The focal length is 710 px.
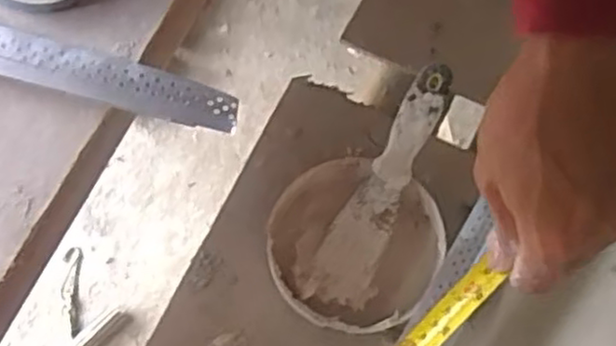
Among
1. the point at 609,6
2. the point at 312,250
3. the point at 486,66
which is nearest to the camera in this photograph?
the point at 609,6

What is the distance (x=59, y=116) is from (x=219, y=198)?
163.3 cm

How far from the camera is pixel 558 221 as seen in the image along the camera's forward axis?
1.074ft

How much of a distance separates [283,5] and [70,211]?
1.90m

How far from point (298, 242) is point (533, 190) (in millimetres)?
309

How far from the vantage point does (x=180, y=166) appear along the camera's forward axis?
2052 mm

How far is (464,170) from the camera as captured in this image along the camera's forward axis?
714 millimetres

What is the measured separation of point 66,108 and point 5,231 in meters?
0.09

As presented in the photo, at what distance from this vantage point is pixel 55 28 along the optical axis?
1.545ft

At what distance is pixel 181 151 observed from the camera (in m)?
2.07

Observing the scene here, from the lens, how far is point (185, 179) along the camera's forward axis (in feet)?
6.73

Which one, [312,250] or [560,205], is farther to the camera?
[312,250]

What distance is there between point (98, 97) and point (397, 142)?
0.26 meters

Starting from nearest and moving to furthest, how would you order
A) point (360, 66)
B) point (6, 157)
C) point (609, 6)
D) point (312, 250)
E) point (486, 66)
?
point (609, 6)
point (6, 157)
point (312, 250)
point (486, 66)
point (360, 66)

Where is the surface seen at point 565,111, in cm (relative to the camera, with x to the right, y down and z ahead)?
(11.2, -2.7, 32.3)

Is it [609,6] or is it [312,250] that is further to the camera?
[312,250]

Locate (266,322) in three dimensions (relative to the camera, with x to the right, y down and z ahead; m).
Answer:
(-0.036, 0.129, 0.608)

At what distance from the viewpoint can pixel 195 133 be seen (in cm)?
209.0

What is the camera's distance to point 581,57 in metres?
0.32

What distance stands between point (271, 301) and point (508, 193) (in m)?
0.32

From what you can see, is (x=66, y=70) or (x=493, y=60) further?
(x=493, y=60)

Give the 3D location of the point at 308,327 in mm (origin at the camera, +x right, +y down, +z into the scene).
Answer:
(0, 134, 610)

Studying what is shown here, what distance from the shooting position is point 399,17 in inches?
28.08
